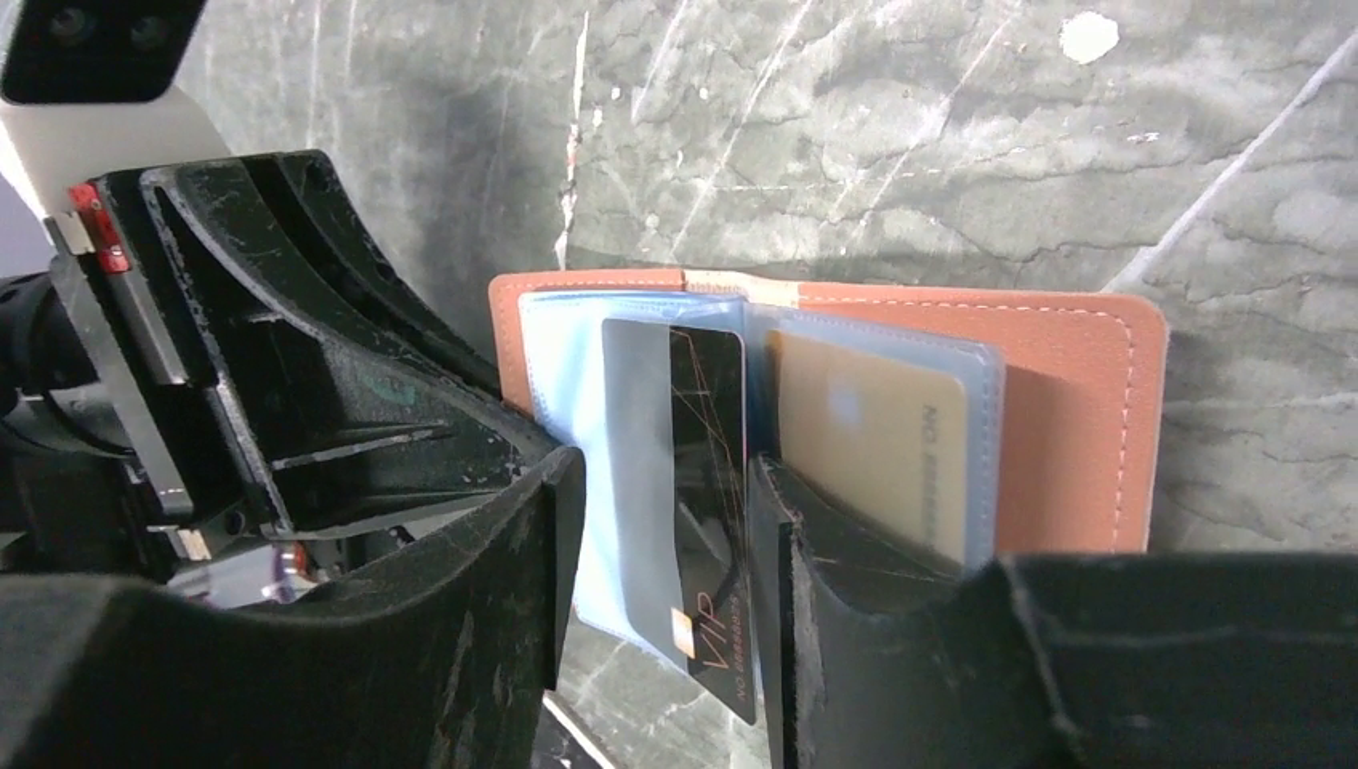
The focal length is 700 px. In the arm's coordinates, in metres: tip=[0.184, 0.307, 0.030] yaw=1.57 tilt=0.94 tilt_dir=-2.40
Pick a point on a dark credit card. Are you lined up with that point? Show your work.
Dark credit card: pixel (705, 353)
Going straight down, the gripper lands at: (683, 461)
Gap right in the image ≈ 0.006 m
Gap up in the image ≈ 0.025 m
Image right, in the arm's axes = (cos(yaw), sin(yaw)) = (cos(1.57), sin(1.57)) = (0.001, 1.000)
Image up, in the arm's axes = (-sin(yaw), cos(yaw)) = (-1.000, 0.001)
Move = gap right × image right + gap up × image up = 0.006 × (0.001, 1.000) + 0.025 × (-1.000, 0.001) = (-0.025, 0.006) m
Goal = tip + move = (0.184, 0.307) + (-0.025, 0.006) = (0.159, 0.313) m
Distance to move = √((-0.025)² + 0.006²) = 0.026 m
Lined up (within 0.02 m)? 0.026 ≥ 0.02, so no
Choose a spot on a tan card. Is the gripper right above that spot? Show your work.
Tan card: pixel (870, 409)
Going straight down, the gripper lands at: (683, 461)
Gap right in the image ≈ 0.048 m
Gap up in the image ≈ 0.022 m
Image right, in the arm's axes = (cos(yaw), sin(yaw)) = (cos(1.57), sin(1.57)) = (0.001, 1.000)
Image up, in the arm's axes = (-sin(yaw), cos(yaw)) = (-1.000, 0.001)
Move = gap right × image right + gap up × image up = 0.048 × (0.001, 1.000) + 0.022 × (-1.000, 0.001) = (-0.022, 0.048) m
Goal = tip + move = (0.184, 0.307) + (-0.022, 0.048) = (0.162, 0.355) m
Distance to move = √((-0.022)² + 0.048²) = 0.053 m
Lined up (within 0.02 m)? 0.053 ≥ 0.02, so no
